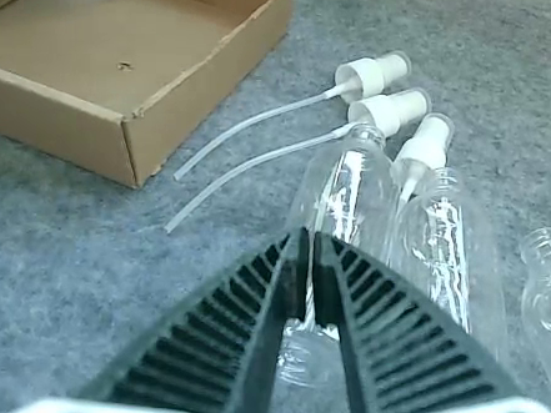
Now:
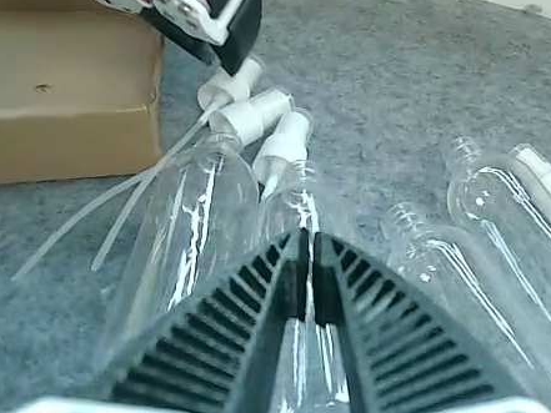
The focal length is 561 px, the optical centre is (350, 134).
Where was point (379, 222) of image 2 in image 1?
[515, 243]
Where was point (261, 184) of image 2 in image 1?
[400, 185]
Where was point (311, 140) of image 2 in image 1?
[449, 148]
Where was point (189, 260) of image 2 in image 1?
hidden
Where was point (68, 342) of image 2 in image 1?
hidden
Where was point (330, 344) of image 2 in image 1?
hidden
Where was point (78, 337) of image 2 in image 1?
hidden
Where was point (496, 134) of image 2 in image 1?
out of view
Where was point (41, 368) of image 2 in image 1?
hidden
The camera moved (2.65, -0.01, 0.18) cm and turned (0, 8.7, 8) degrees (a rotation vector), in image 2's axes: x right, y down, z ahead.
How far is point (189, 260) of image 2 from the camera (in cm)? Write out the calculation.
Same point in image 1: hidden, so can't triangulate
Depth ≈ 23.0 cm
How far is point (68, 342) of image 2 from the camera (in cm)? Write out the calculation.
Same point in image 1: hidden, so can't triangulate
Depth ≈ 19.9 cm
